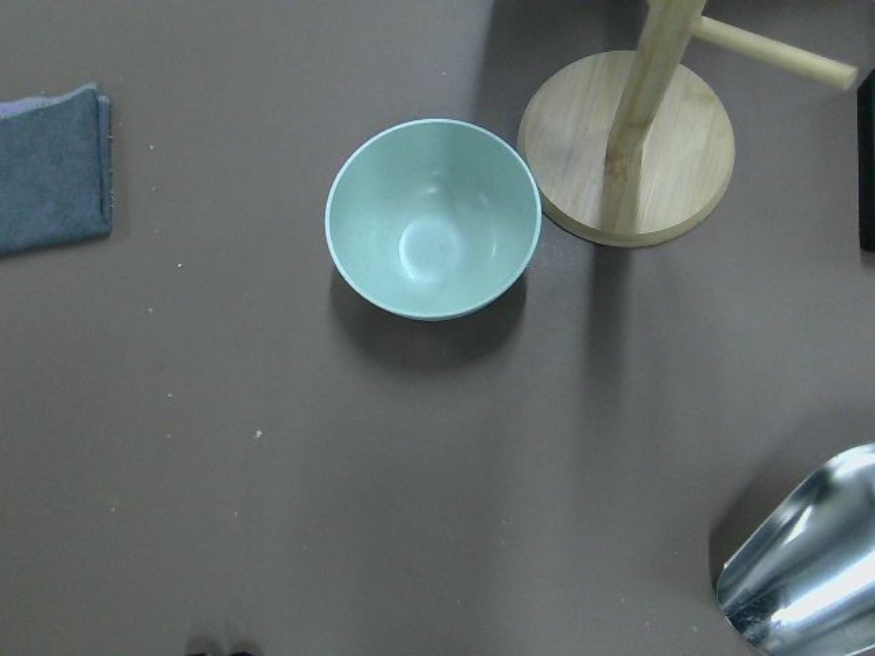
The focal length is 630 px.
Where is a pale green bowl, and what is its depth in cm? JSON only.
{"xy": [432, 212], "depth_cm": 43.6}
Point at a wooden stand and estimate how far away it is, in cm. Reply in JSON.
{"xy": [626, 142], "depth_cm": 42.1}
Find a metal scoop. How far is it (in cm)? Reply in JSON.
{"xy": [797, 586], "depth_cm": 35.7}
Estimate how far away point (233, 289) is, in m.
0.445
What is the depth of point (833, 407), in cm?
39.8
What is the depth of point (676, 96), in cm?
44.7
